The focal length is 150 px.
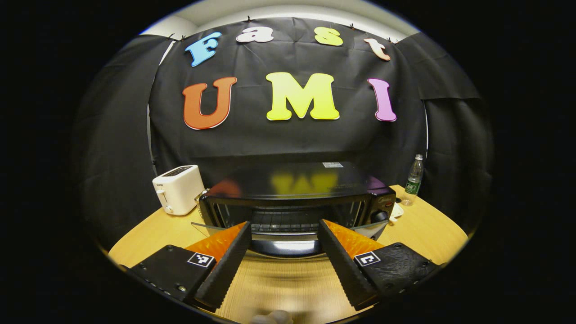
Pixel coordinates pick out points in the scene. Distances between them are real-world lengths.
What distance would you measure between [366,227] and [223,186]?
23.3cm

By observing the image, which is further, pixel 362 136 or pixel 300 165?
pixel 362 136

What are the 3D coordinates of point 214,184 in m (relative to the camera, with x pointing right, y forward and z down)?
(-0.330, 0.596, 0.100)

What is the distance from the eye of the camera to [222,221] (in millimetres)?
221

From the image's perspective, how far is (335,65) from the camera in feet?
1.716

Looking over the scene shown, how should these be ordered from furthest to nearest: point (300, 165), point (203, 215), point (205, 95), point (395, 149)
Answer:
point (395, 149)
point (205, 95)
point (300, 165)
point (203, 215)

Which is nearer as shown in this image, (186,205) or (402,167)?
(186,205)

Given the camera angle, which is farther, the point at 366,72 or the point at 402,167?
the point at 402,167

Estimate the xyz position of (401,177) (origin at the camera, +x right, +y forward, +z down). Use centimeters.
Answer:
(66.9, 63.9, 7.9)

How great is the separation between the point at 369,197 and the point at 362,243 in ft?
0.369

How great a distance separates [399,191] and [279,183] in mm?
551

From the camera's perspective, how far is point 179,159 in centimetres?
56.3

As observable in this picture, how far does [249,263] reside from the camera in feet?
0.762

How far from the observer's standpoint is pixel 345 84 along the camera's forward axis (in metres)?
0.540

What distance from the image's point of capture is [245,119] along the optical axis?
1.798 feet

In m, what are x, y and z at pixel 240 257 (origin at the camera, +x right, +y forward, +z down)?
(-0.040, 0.095, 0.090)

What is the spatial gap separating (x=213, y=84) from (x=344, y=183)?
698 millimetres

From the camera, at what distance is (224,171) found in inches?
22.98

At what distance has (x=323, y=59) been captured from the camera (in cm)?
51.5

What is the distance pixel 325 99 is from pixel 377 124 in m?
0.296

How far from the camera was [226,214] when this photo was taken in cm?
23.8

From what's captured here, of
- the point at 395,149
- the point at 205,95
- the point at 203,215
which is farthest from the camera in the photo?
the point at 395,149

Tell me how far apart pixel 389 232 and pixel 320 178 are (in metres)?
0.282
